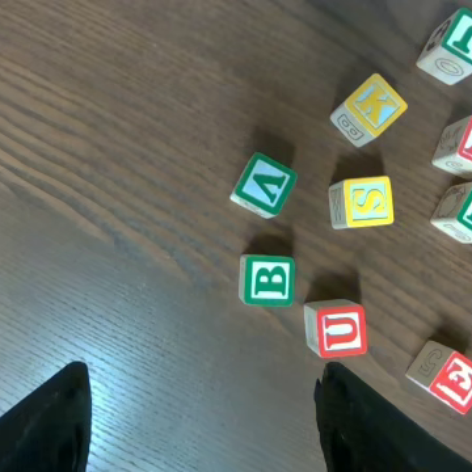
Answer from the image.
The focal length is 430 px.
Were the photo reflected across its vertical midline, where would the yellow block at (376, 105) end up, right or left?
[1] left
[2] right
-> 1
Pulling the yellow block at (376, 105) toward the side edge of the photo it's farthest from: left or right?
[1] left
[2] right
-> 1
